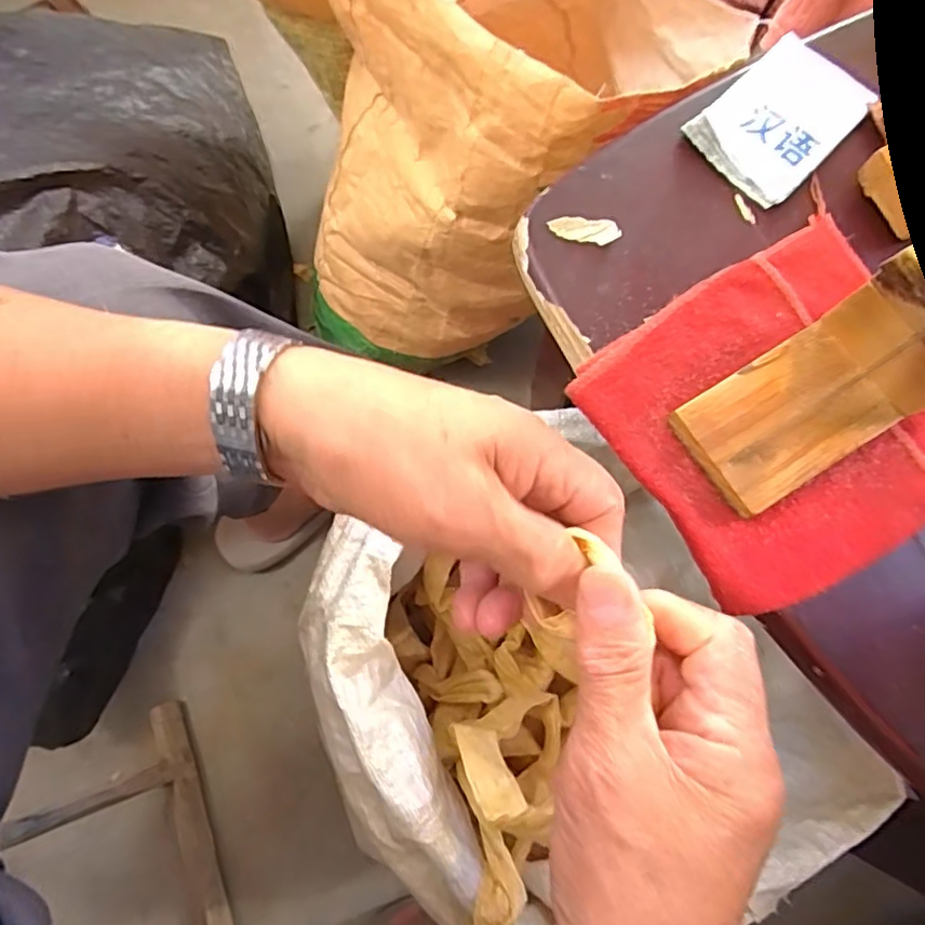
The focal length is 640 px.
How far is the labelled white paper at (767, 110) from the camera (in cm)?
35.8
